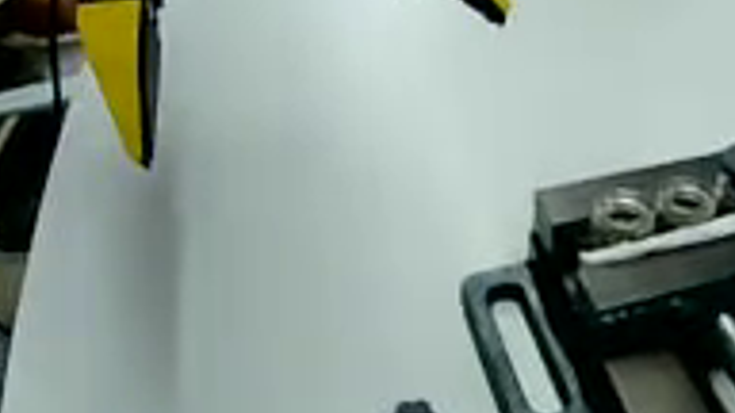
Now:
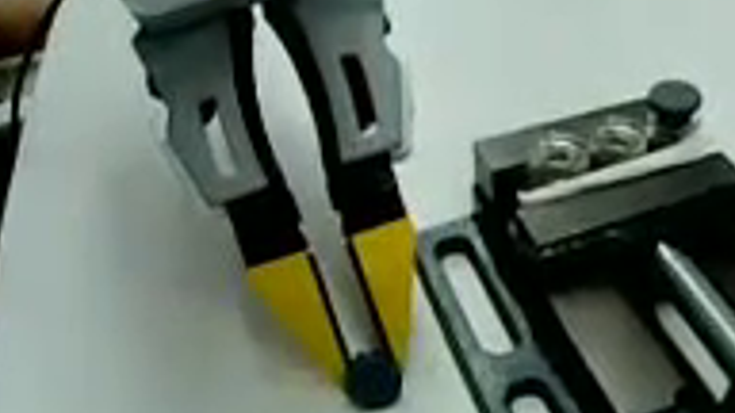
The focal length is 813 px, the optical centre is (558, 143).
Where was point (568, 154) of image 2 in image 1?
[634, 214]
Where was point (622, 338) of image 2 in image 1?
[677, 410]
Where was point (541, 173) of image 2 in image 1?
[605, 232]
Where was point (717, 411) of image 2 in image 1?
out of view
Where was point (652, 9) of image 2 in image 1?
[720, 47]
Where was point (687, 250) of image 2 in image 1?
out of view
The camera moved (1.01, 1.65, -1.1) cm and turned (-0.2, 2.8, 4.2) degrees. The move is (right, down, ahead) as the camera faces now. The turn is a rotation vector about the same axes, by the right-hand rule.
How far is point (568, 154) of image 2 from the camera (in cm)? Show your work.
Same point in image 1: (634, 214)
Lens distortion: small
Without the rotation = (634, 214) rotated by (0.2, -2.8, -4.2) degrees = (599, 207)
Disparity in y = 207 - 154 = 53 px
Pixels from centre = 207 - 143 = 64 px
Depth = (focal length * move down - pixels from centre * move ahead) / disparity = (813 * 1.65 - 64 * (-1.1)) / 53 = (1341.45 - (-70.4)) / 53 = 1411.85 / 53 = 26.6 cm
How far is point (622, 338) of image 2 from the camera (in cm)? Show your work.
Same point in image 1: (677, 410)
Lens distortion: too large to triangulate
Estimated depth: about 23.9 cm
